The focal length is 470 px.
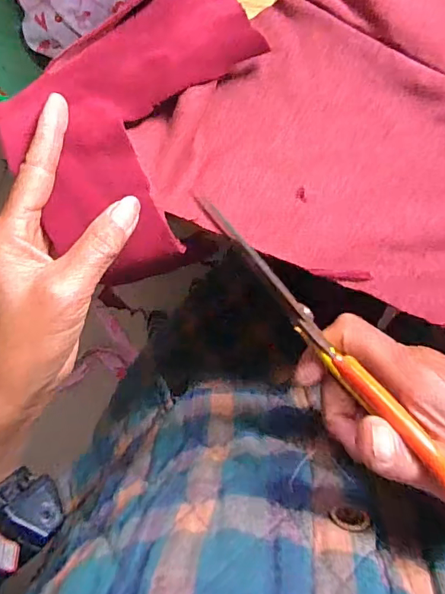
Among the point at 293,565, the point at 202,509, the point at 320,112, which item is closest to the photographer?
the point at 293,565

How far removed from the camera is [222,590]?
0.205 meters

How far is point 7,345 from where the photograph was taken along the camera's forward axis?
0.238m

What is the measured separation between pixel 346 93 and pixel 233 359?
29.3 cm

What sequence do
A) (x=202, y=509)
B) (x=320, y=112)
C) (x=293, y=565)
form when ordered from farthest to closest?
1. (x=320, y=112)
2. (x=202, y=509)
3. (x=293, y=565)

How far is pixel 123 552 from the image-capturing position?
23.4 centimetres

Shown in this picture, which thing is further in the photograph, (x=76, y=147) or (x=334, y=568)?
(x=76, y=147)

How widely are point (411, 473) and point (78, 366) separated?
90.4 cm

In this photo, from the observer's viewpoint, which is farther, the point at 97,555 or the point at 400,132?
the point at 400,132

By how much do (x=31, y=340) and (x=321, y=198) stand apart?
0.185 metres

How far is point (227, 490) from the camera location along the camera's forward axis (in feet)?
0.859

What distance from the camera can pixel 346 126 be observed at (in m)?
0.282

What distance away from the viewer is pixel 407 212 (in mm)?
292

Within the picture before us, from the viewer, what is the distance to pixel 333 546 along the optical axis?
0.236 m

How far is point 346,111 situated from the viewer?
0.280 m

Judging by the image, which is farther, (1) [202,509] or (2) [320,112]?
(2) [320,112]

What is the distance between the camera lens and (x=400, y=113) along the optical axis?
0.925ft

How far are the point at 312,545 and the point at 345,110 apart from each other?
0.749ft

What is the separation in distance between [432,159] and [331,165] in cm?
6.0

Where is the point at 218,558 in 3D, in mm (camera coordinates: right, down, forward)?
(-4, 102, 218)

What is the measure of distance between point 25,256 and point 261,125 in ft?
0.528

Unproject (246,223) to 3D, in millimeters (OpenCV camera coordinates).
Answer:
(14, -48, 284)

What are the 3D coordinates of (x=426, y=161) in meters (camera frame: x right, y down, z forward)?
(0.123, -0.086, 0.289)
